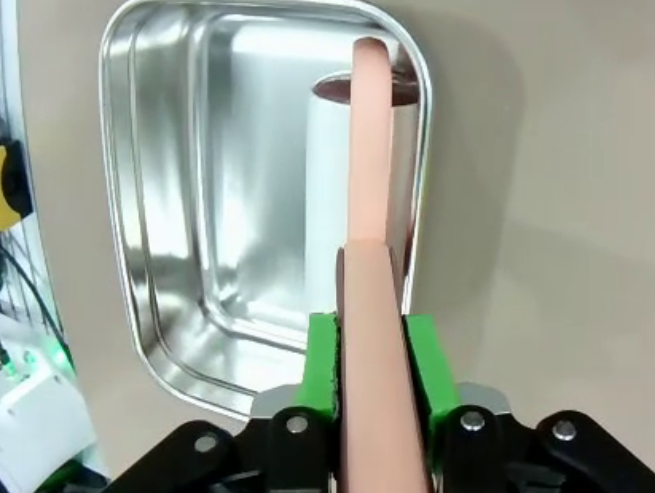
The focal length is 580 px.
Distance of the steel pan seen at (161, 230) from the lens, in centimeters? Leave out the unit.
26.0

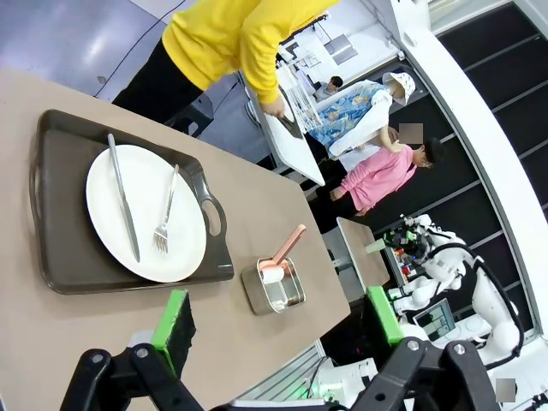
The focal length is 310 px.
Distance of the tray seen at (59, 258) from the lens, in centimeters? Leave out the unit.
33.4

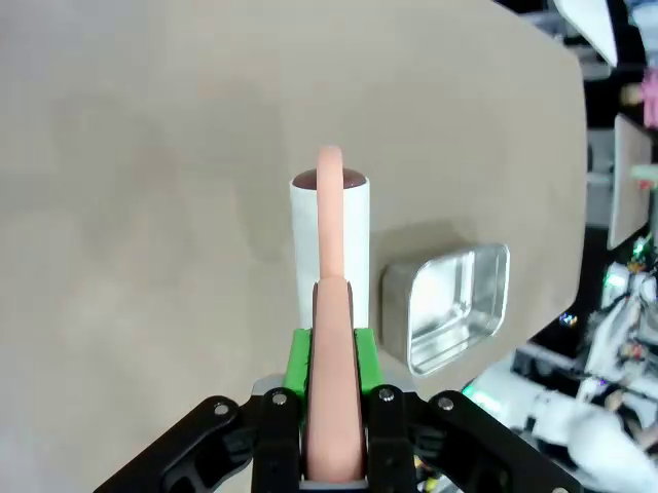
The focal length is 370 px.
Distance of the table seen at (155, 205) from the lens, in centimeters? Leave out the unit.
25.9

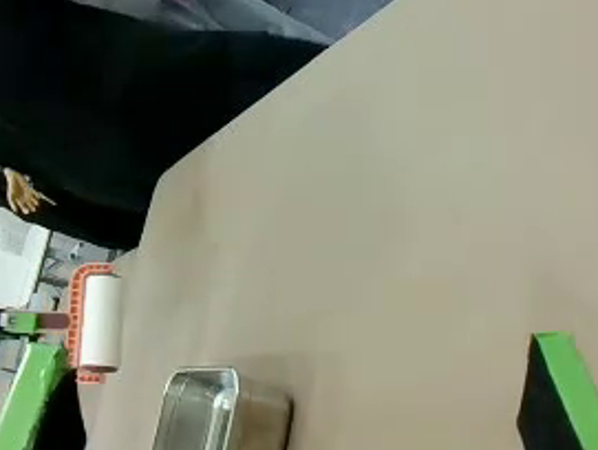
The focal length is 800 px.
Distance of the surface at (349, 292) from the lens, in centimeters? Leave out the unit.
61.9

